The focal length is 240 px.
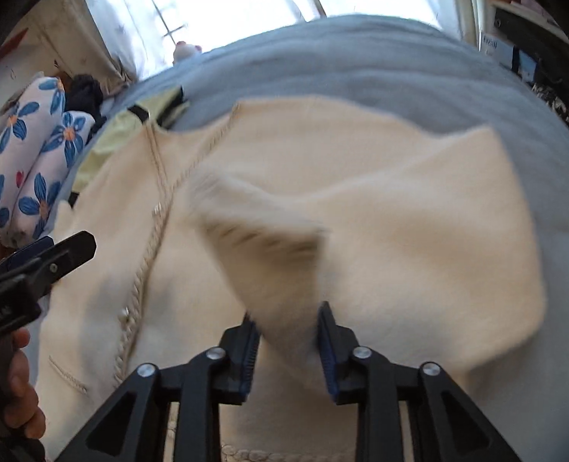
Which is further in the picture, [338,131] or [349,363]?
[338,131]

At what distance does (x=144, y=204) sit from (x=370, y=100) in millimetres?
338

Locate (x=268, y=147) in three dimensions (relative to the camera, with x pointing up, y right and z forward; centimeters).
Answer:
(9.7, -1.8, 25.7)

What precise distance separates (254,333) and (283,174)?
167 mm

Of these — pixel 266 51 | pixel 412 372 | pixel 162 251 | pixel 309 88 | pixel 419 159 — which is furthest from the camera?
pixel 266 51

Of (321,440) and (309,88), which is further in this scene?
(309,88)

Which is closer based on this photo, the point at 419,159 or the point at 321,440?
the point at 321,440

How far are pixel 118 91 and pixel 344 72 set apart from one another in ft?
4.328

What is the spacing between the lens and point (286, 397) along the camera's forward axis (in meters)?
0.120

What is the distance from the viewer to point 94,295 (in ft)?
0.702

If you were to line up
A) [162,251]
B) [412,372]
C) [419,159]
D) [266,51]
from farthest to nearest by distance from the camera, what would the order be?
[266,51] → [162,251] → [419,159] → [412,372]

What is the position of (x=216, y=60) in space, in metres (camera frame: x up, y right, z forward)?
(0.562, -0.219, 0.592)

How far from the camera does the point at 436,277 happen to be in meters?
0.134

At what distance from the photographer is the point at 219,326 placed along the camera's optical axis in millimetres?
160

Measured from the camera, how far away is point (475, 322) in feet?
0.376

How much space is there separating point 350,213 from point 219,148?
20.3 centimetres

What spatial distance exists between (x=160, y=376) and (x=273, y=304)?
0.198ft

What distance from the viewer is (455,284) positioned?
127 millimetres

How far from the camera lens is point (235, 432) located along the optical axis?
11.0 centimetres

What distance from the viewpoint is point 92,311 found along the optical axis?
0.201 m

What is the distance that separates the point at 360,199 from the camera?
186 mm

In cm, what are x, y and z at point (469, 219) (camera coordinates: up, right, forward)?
(1.2, 14.5, 14.1)

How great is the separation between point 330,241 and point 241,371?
123 millimetres
